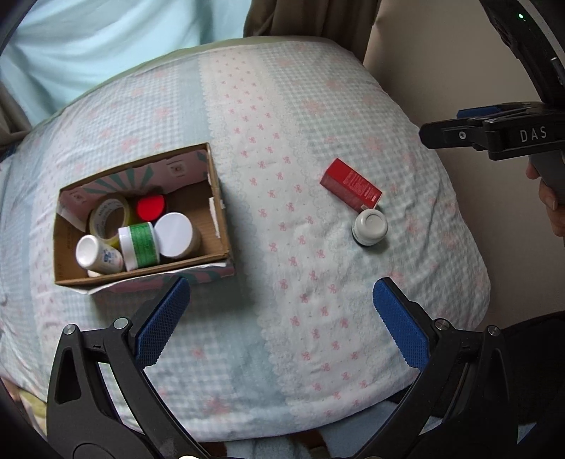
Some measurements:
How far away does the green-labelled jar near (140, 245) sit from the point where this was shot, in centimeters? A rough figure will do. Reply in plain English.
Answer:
Relative to the camera, the green-labelled jar near (140, 245) sits at a depth of 26 cm.
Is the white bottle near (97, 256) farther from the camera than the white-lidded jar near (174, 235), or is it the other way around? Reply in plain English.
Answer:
Between the white bottle near (97, 256) and the white-lidded jar near (174, 235), the one lying at greater depth is the white-lidded jar.
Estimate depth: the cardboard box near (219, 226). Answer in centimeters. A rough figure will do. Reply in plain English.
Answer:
The camera is separated from the cardboard box near (219, 226) by 26 cm.
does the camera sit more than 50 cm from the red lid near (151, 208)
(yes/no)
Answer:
No
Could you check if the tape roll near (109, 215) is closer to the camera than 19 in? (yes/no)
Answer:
Yes
